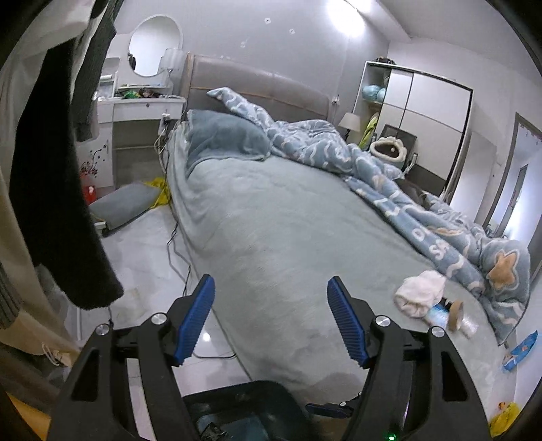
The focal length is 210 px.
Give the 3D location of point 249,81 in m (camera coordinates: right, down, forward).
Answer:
(-0.164, -1.148, 1.388)

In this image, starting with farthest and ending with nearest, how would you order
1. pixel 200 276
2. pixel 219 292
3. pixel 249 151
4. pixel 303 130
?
pixel 303 130
pixel 249 151
pixel 200 276
pixel 219 292

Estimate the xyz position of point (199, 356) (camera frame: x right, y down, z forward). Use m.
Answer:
(-0.218, 0.409, 0.527)

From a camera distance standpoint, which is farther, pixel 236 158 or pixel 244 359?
pixel 236 158

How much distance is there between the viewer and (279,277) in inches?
14.12

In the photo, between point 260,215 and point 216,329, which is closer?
point 260,215

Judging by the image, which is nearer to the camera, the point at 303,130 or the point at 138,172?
the point at 138,172

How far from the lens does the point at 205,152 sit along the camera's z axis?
822 millimetres

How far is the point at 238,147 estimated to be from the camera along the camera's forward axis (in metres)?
0.896

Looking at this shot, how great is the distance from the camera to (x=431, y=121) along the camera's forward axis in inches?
60.79

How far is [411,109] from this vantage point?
1707 millimetres

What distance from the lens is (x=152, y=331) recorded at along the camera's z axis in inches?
2.52

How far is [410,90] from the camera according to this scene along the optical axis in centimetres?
163.1

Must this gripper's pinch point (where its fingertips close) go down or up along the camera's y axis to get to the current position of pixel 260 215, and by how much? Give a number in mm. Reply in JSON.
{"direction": "up", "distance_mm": 56}

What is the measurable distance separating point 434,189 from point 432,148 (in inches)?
17.63

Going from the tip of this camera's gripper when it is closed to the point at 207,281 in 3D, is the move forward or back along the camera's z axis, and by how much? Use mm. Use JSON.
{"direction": "back", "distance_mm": 22}

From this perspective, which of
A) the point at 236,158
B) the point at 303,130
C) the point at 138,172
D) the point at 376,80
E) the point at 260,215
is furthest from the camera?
the point at 376,80

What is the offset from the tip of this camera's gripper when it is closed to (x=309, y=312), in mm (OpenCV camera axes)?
(62, 100, 167)

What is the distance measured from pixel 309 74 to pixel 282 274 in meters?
2.183

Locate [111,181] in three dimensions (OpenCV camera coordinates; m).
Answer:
(-1.066, -0.290, 1.092)

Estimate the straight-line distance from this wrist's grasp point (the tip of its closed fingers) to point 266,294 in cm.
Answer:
25.0

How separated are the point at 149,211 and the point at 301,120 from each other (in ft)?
5.027

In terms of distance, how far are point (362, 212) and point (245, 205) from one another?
38.3 centimetres

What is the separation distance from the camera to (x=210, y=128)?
86.5cm

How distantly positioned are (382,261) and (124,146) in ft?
5.537

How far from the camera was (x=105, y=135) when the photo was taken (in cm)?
90.9

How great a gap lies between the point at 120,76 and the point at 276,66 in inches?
53.55
